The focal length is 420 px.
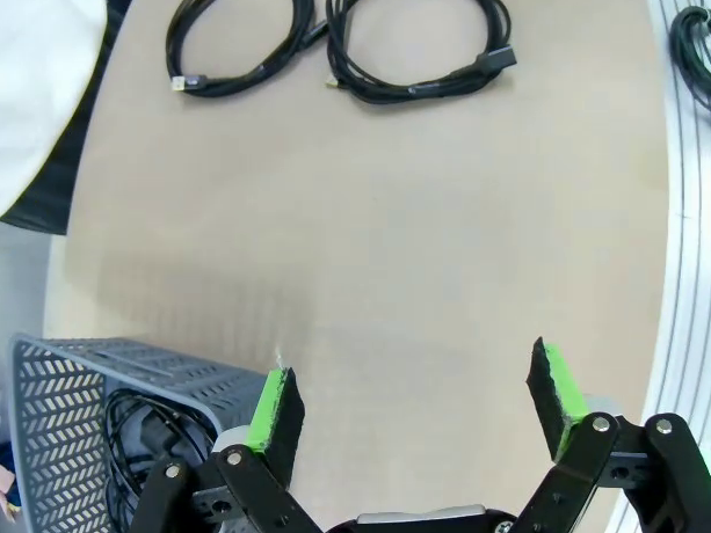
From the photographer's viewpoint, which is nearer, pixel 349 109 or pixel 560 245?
pixel 560 245

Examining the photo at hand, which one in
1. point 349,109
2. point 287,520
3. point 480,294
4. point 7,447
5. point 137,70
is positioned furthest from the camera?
point 7,447

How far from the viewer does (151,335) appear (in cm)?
36.9

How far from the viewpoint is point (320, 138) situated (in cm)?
34.7

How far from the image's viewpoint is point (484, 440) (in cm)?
30.7

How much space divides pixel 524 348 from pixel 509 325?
0.022 meters

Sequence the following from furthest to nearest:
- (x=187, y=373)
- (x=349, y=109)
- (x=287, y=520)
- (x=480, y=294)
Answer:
(x=349, y=109) → (x=480, y=294) → (x=187, y=373) → (x=287, y=520)

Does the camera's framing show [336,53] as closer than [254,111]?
Yes

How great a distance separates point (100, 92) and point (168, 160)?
6.31 inches

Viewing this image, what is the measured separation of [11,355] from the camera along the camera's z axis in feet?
0.846

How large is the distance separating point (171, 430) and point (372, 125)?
12.35 inches

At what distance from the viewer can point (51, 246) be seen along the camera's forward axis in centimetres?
151.0

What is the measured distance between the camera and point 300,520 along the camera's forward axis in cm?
7.5

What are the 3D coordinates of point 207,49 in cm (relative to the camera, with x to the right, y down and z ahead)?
(-15.3, -22.5, 37.7)

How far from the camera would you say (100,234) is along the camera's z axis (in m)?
0.389

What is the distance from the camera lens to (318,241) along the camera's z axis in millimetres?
341

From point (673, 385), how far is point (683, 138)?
30.8cm

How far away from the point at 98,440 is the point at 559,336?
455mm

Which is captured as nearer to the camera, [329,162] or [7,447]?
[329,162]

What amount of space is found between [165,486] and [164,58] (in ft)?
1.454

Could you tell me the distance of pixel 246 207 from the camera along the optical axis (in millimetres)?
356

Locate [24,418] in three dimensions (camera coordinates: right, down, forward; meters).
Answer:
(-0.289, 0.132, 0.268)

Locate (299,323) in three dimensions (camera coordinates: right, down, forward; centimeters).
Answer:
(-4.6, 4.7, 34.1)
